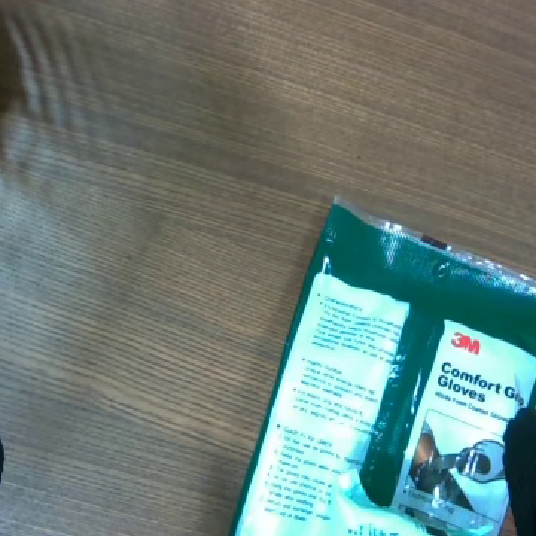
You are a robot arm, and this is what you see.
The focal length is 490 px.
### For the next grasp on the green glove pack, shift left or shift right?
right

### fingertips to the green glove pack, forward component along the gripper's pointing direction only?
124 mm

